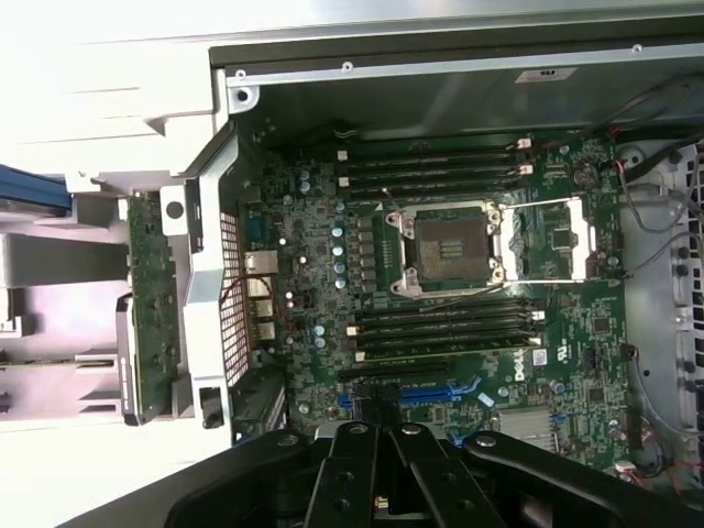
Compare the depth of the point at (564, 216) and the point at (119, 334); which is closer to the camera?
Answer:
point at (119, 334)
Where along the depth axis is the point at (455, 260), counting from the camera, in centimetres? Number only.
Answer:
35.1
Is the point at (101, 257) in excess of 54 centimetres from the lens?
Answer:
No.
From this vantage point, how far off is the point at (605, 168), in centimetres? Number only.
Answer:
35.2
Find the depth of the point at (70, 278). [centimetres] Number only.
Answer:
28.2
